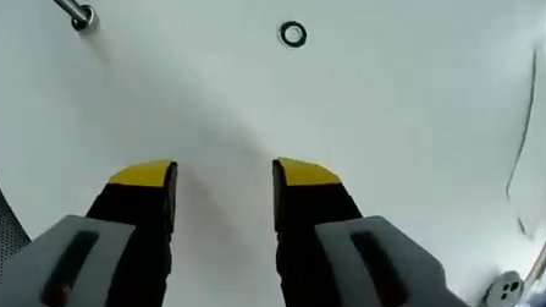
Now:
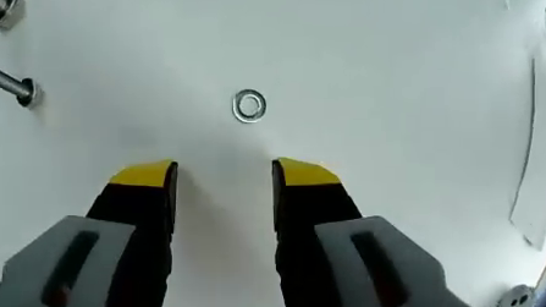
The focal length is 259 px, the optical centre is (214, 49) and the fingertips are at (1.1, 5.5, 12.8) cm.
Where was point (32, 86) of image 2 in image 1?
[90, 12]
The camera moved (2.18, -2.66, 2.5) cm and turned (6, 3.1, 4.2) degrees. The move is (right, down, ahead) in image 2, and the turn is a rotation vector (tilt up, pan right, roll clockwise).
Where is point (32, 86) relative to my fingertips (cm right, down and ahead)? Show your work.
Same point in image 1: (90, 12)
Lens distortion: too large to triangulate
Estimated depth ~ 13.9 cm
Right of the camera ~ -12.0 cm
Down from the camera ~ 2.4 cm
From the fingertips = (right, down, depth) - fingertips = (-12.0, 2.4, 13.9) - (1.1, 5.5, 12.8) = (-13.1, -3.1, 1.1) cm
Is that point where the fingertips would close? no
